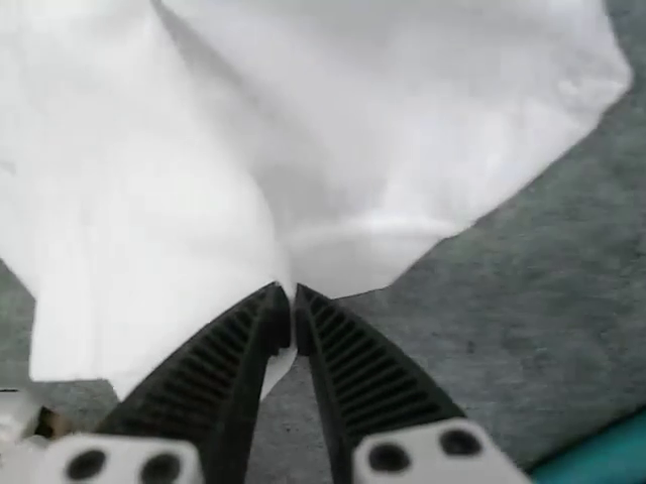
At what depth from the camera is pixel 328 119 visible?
0.454ft

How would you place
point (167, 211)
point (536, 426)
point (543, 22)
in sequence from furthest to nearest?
point (536, 426) > point (167, 211) > point (543, 22)

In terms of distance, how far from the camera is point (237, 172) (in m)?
0.14

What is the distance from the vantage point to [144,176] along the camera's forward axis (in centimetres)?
14.9

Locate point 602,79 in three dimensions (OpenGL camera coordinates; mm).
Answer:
(82, 45, -132)

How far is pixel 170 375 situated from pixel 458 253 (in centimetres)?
10.5

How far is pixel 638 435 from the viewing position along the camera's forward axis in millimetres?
180

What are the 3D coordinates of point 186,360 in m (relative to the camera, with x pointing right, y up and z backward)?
(-0.028, -0.027, -0.099)

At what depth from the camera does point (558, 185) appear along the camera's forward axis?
14.7 centimetres

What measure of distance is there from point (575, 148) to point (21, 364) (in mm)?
218

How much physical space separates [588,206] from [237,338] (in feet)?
0.39

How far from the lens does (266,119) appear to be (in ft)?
0.45

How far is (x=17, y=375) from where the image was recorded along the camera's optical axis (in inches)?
7.37

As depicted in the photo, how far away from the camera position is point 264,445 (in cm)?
20.6

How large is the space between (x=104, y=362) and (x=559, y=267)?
0.17m

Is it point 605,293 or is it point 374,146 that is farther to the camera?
point 605,293

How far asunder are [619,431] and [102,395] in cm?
21.3

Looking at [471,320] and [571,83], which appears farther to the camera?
[471,320]

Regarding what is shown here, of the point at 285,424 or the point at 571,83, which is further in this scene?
the point at 285,424

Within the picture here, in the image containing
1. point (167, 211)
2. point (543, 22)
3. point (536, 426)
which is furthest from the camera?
point (536, 426)

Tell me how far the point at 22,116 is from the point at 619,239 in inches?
7.71

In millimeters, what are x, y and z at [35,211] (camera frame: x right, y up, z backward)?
(-93, 8, -152)

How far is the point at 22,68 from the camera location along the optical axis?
5.25 inches
